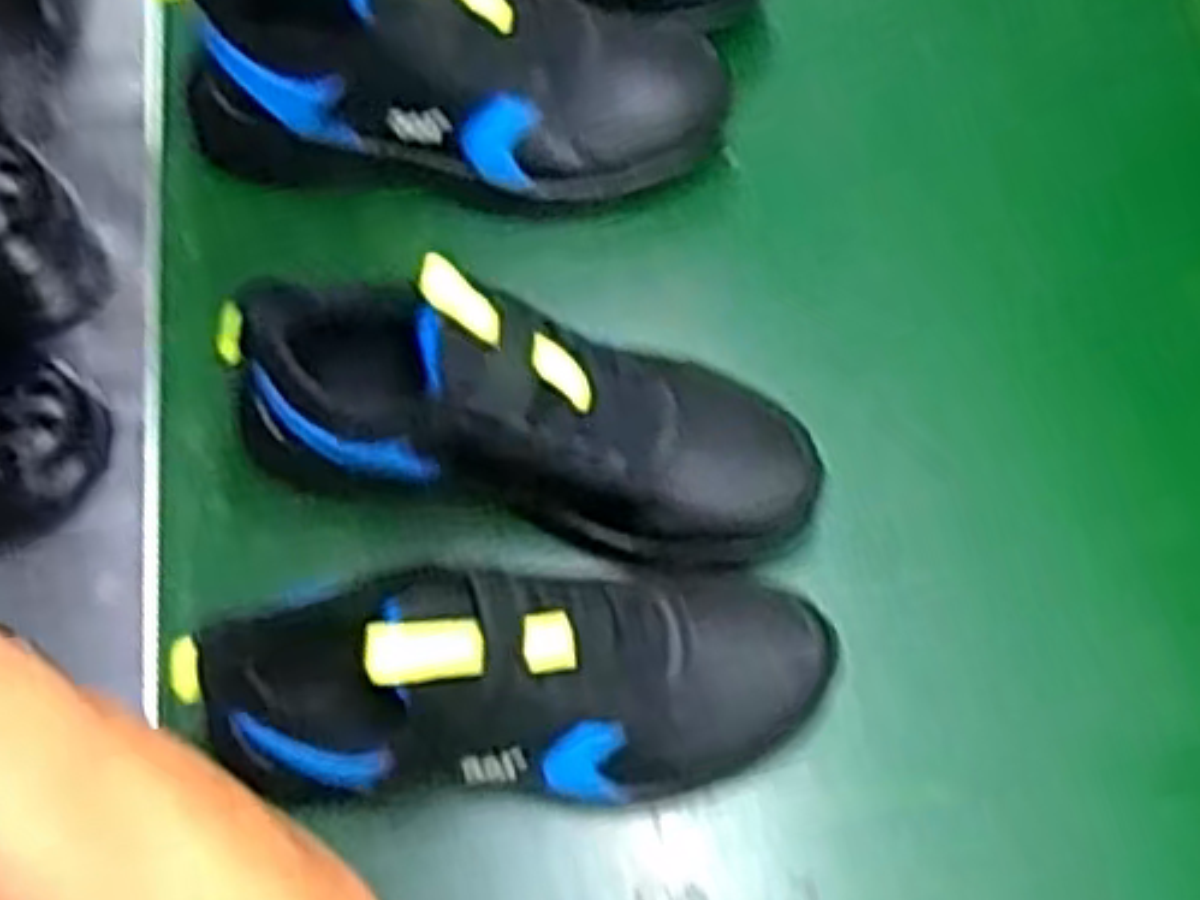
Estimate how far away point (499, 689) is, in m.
0.543
